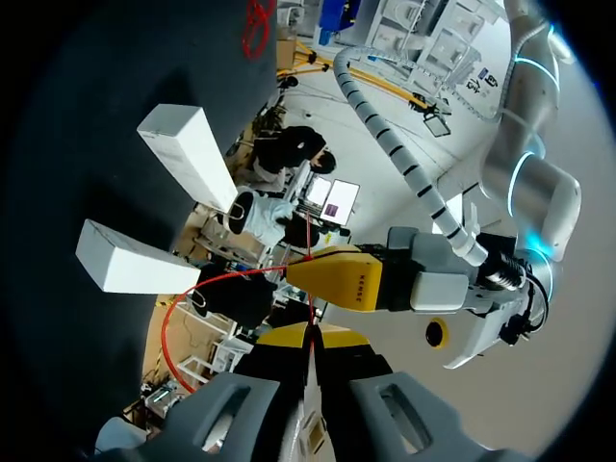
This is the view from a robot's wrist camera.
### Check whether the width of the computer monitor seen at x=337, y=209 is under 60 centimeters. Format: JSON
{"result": true}

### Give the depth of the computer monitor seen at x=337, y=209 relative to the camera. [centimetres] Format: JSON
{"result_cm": 255.7}

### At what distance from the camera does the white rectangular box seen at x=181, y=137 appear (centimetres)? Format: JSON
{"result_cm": 20.4}

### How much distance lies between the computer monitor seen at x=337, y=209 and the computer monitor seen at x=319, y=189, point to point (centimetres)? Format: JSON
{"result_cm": 38.1}

